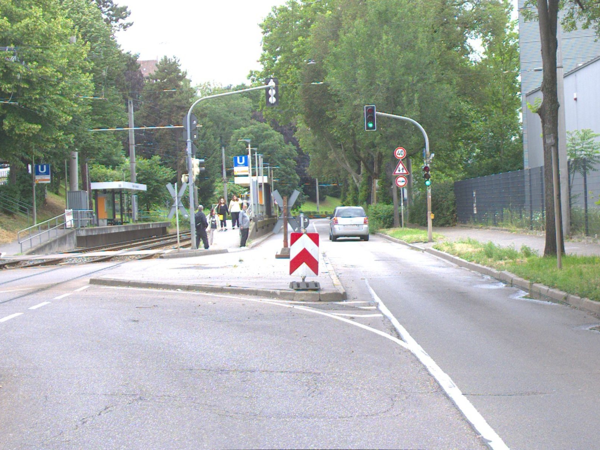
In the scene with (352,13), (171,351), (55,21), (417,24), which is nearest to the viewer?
(171,351)

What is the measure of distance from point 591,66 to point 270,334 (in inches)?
2039

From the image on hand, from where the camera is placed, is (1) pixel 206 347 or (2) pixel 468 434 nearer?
(2) pixel 468 434

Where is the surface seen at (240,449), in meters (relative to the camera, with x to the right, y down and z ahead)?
(-0.38, 1.41, 8.10)

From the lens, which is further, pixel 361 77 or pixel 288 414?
pixel 361 77

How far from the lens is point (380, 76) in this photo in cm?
6769

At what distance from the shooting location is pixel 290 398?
33.9 feet

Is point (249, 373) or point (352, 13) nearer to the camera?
point (249, 373)

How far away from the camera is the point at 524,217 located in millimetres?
54693

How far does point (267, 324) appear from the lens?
1718 cm

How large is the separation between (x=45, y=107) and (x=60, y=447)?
5147 centimetres

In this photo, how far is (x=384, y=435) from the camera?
8.65 meters

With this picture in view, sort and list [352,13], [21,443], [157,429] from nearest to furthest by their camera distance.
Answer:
[21,443] < [157,429] < [352,13]

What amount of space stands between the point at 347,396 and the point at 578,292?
11577 millimetres

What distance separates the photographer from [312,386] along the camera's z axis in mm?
11134

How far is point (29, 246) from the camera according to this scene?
54174mm

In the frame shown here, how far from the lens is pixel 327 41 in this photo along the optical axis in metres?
76.0

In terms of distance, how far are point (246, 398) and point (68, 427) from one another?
1.85m

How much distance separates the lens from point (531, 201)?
5283cm

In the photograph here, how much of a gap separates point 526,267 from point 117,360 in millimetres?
15762

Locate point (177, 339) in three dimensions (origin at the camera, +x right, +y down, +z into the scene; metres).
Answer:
(-1.42, 1.33, 15.02)

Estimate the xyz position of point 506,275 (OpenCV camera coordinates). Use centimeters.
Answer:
(458, 112, 2846)

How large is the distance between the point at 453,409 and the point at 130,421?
2.46 meters
